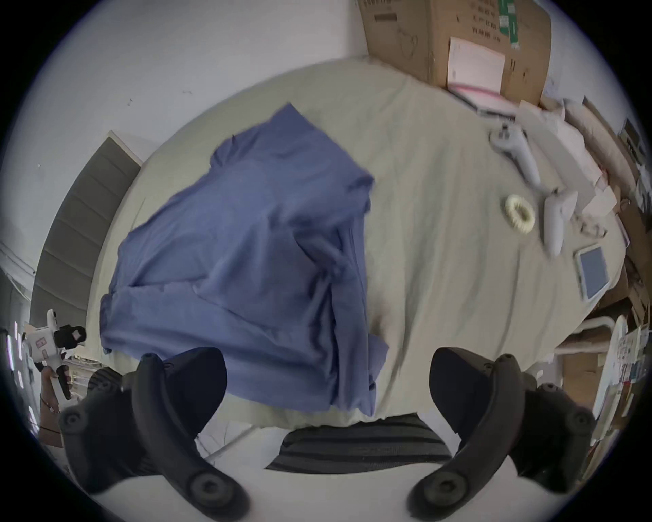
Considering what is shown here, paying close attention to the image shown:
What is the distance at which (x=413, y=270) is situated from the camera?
0.173 m

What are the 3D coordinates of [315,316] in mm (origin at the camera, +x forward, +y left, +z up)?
(176, 9, -52)

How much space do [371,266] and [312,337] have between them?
0.088m

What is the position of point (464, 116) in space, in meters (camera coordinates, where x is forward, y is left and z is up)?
(0.249, -0.281, 0.295)

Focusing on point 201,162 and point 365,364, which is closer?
point 365,364

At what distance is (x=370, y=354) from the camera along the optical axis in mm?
151

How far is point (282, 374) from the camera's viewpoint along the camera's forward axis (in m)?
0.163

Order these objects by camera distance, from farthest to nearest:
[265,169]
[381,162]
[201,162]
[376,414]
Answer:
[201,162] > [265,169] > [381,162] > [376,414]

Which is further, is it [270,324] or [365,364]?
[270,324]

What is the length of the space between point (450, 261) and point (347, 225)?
0.376 ft

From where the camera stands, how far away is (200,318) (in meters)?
0.207

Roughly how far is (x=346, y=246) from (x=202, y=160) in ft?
1.440

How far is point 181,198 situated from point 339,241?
1.155ft

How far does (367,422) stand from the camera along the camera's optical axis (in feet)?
0.445

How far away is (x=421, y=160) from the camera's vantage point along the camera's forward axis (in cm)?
22.2

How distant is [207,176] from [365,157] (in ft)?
1.000

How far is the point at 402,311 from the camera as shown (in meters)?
0.162

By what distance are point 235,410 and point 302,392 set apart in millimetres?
90

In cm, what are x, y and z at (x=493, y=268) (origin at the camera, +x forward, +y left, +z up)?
(15.1, -17.5, -0.8)

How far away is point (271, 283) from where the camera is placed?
197 millimetres

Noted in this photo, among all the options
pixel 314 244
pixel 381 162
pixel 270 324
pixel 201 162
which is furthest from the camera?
pixel 201 162

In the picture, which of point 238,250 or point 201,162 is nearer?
point 238,250

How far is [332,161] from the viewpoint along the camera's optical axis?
25.4cm
